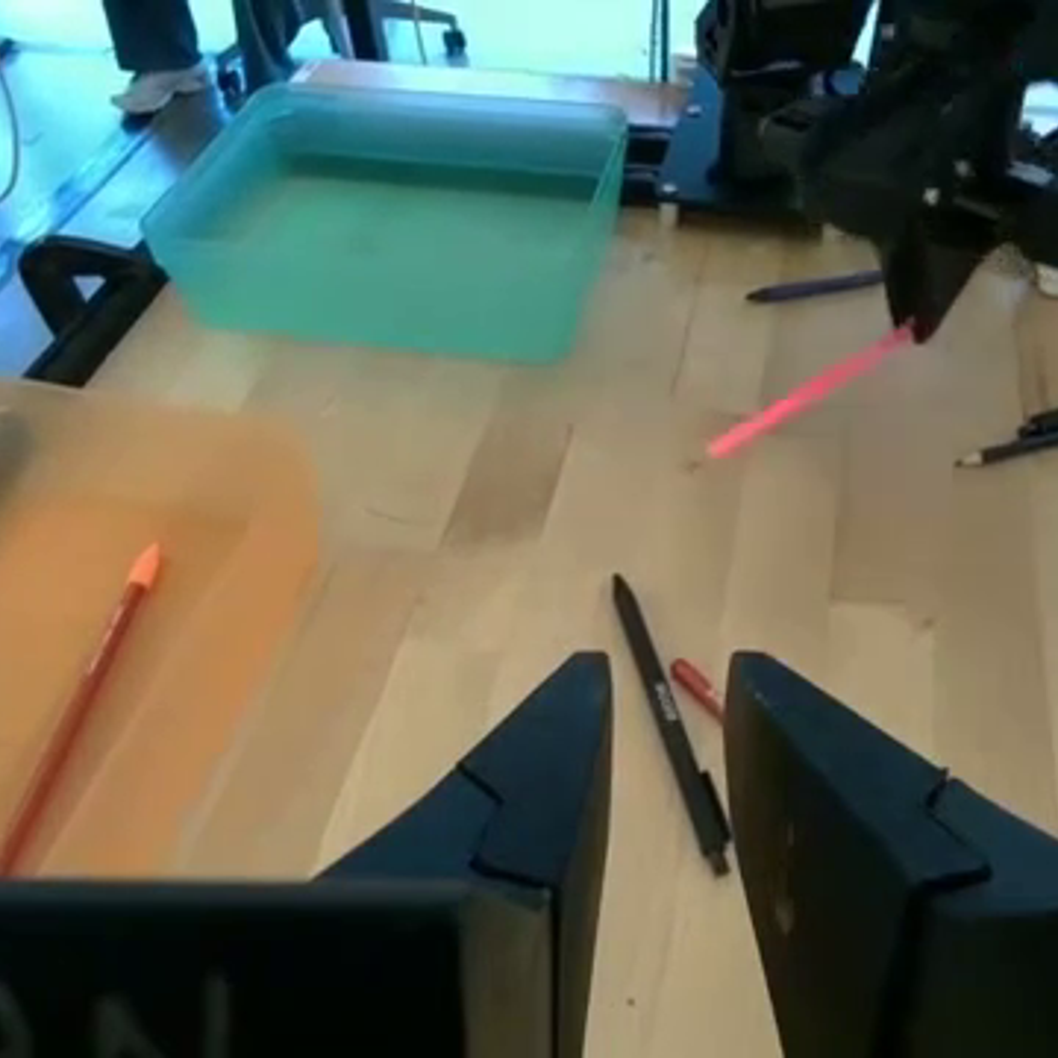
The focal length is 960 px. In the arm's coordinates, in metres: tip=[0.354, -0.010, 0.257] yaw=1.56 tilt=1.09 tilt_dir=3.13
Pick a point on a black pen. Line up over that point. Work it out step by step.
Black pen: pixel (697, 783)
Spot straight below the gripper: below the picture
Error right in the picture ≈ 0.033 m
Error up in the picture ≈ 0.124 m
Picture right, in the arm's axes = (cos(yaw), sin(yaw)) = (cos(1.56), sin(1.56)) = (0.011, 1.000)
Picture up, in the arm's axes = (-sin(yaw), cos(yaw)) = (-1.000, 0.011)
Move = error right × picture right + error up × picture up = 0.033 × (0.011, 1.000) + 0.124 × (-1.000, 0.011) = (-0.124, 0.034) m
New position = tip + move = (0.354, -0.010) + (-0.124, 0.034) = (0.230, 0.024) m
Distance to move = √((-0.124)² + 0.034²) = 0.129 m
Already lined up (within 0.02 m)? 0.129 ≥ 0.02, so no
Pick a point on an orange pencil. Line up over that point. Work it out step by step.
Orange pencil: pixel (142, 577)
Spot straight below the gripper: below the picture
Error right in the picture ≈ -0.224 m
Error up in the picture ≈ 0.232 m
Picture right, in the arm's axes = (cos(yaw), sin(yaw)) = (cos(1.56), sin(1.56)) = (0.011, 1.000)
Picture up, in the arm's axes = (-sin(yaw), cos(yaw)) = (-1.000, 0.011)
Move = error right × picture right + error up × picture up = -0.224 × (0.011, 1.000) + 0.232 × (-1.000, 0.011) = (-0.234, -0.221) m
New position = tip + move = (0.354, -0.010) + (-0.234, -0.221) = (0.120, -0.231) m
Distance to move = √((-0.234)² + (-0.221)²) = 0.322 m
Already lined up (within 0.02 m)? 0.322 ≥ 0.02, so no
